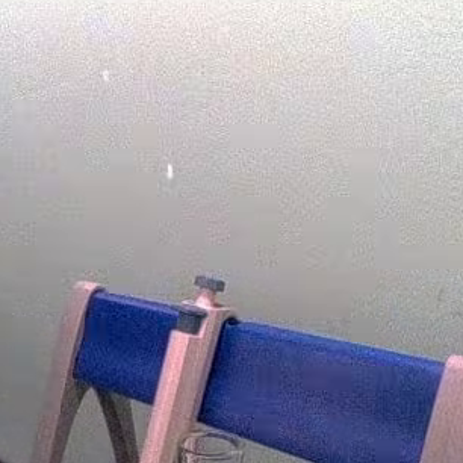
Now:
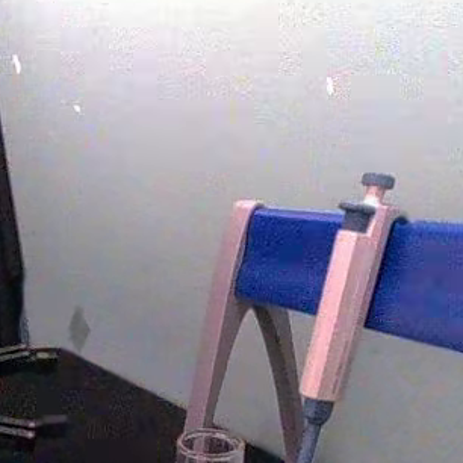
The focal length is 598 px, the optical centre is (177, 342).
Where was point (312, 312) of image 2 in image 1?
[148, 402]
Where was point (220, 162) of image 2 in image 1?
[62, 229]
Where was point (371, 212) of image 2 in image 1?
[203, 315]
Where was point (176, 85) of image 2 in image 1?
[19, 147]
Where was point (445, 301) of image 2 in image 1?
[268, 401]
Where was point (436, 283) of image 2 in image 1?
[260, 383]
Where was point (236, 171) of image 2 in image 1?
[79, 240]
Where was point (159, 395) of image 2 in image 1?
out of view
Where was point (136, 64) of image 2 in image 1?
out of view
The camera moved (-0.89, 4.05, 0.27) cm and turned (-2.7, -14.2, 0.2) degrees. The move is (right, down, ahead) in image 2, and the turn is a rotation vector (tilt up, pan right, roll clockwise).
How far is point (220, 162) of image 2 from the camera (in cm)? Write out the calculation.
In image 1: (62, 229)
Lens distortion: small
With the camera's turn undone = (62, 229) rotated by (2.7, 14.2, -0.2) degrees = (211, 202)
Shift in y = 202 − 162 = 40 px
Pixels from centre = 202 − 342 = -140 px
Depth = (focal length × move down − pixels from centre × move ahead) / shift = (598 × 4.05 − (-140) × 0.27) / 40 = (2421.9 − (-37.8)) / 40 = 2459.7 / 40 = 61.5 cm
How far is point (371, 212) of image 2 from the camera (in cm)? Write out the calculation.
In image 1: (203, 315)
Lens distortion: small
With the camera's turn undone = (203, 315) rotated by (2.7, 14.2, -0.2) degrees = (357, 284)
Shift in y = 284 − 212 = 72 px
Pixels from centre = 284 − 342 = -58 px
Depth = (focal length × move down − pixels from centre × move ahead) / shift = (598 × 4.05 − (-58) × 0.27) / 72 = (2421.9 − (-15.66)) / 72 = 2437.56 / 72 = 33.9 cm
